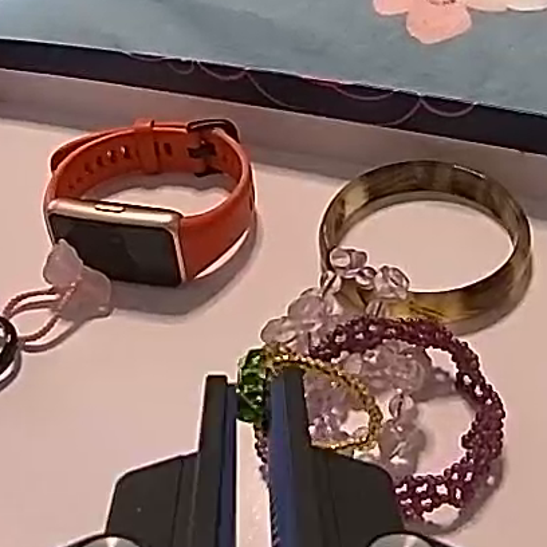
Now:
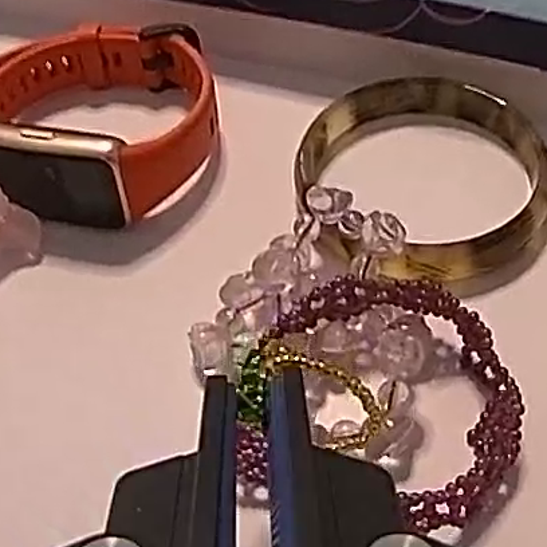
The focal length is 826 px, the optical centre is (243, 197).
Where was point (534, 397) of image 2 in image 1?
[513, 407]
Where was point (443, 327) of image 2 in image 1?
[440, 357]
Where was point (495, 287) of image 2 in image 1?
[483, 326]
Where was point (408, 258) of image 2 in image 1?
[411, 303]
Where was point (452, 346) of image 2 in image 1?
[448, 372]
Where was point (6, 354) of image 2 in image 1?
[85, 386]
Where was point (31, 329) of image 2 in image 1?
[105, 366]
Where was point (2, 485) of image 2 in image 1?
[86, 488]
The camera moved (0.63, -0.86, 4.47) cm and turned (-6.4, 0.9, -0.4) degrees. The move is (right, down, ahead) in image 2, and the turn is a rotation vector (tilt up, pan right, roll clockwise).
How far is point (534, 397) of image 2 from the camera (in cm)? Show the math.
Same point in image 1: (513, 407)
Lens distortion: too large to triangulate
Depth by eye ≈ 15.6 cm
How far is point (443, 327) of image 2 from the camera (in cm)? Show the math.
Same point in image 1: (440, 357)
Lens distortion: too large to triangulate
Depth by eye ≈ 16.8 cm
